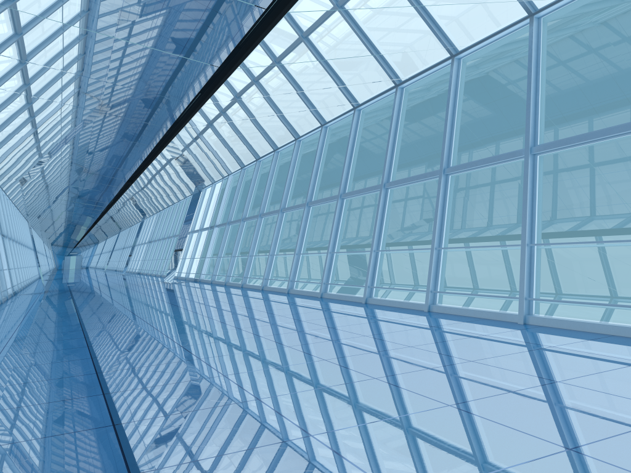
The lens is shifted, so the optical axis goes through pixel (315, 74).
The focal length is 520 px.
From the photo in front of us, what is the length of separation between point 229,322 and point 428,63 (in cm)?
587

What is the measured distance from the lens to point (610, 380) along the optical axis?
385 centimetres

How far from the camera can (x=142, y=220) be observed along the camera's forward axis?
41.1 meters

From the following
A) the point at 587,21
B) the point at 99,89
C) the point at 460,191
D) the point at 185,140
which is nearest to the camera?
the point at 99,89

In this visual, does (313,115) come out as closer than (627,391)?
No

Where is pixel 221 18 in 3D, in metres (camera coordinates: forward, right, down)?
(6.05, -1.09, -0.64)

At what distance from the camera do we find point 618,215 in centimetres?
5129

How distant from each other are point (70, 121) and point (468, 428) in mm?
10361

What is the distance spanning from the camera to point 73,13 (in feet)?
21.0

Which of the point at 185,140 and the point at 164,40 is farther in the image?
the point at 185,140

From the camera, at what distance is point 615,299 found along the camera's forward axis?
4839 cm

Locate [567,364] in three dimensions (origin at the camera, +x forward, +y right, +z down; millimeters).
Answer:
(4398, 2127, 2449)

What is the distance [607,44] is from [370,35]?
190 feet

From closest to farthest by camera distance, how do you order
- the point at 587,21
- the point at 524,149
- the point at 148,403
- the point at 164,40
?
1. the point at 148,403
2. the point at 164,40
3. the point at 524,149
4. the point at 587,21

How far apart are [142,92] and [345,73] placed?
354cm

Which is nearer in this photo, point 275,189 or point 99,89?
point 99,89

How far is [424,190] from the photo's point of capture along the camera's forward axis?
1699 inches

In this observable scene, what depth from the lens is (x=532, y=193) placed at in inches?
289

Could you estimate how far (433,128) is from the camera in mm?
46941

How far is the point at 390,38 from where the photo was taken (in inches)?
310

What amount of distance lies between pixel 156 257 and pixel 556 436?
115ft

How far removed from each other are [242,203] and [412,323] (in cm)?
3099

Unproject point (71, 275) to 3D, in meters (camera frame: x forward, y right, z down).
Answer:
(45.51, -21.32, 17.60)
